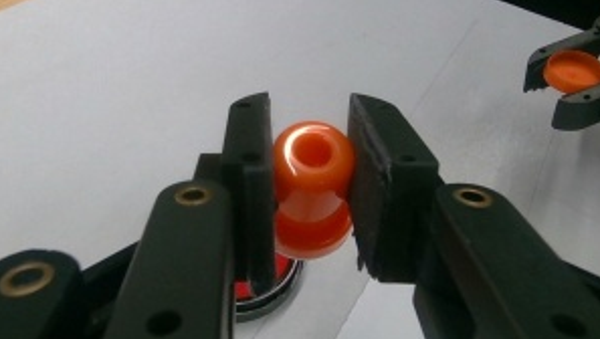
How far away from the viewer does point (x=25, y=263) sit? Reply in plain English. It's about 5.9 centimetres away.
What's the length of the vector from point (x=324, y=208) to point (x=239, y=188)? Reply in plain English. About 3.0 centimetres, straight-line.
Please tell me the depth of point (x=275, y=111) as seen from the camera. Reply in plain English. The depth is 29.3 centimetres.
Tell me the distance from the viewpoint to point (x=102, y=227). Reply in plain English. Somewhere near 21.5 centimetres.
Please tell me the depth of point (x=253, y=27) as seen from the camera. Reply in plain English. Roughly 35.4 centimetres.
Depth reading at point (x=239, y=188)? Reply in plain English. Approximately 7.9 centimetres.
